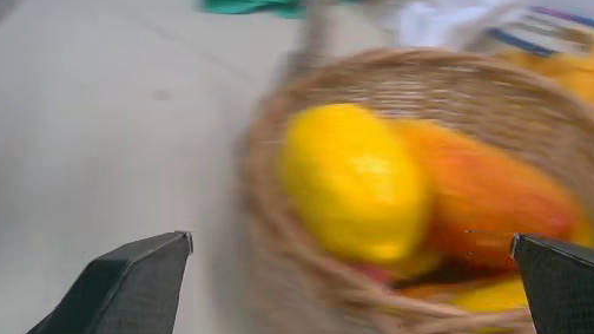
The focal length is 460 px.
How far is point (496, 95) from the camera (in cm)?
29.5
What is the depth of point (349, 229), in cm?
18.1
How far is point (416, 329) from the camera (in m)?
0.162
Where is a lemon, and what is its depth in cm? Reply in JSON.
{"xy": [355, 184], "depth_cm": 18.1}
